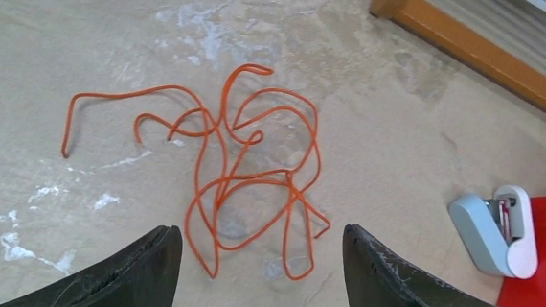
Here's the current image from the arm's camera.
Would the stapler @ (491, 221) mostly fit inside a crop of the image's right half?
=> yes
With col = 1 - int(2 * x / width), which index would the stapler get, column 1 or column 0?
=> column 0
